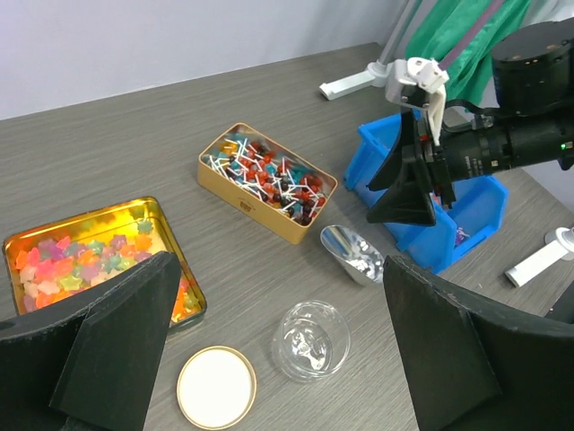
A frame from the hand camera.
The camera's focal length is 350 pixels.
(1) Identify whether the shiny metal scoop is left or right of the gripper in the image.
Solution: Right for the shiny metal scoop.
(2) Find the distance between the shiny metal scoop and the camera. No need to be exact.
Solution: Approximately 48 centimeters.
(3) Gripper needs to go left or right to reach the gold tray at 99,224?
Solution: Pretty sure it's left.
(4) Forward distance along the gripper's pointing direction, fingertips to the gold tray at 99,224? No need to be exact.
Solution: The gold tray at 99,224: 20 centimeters.
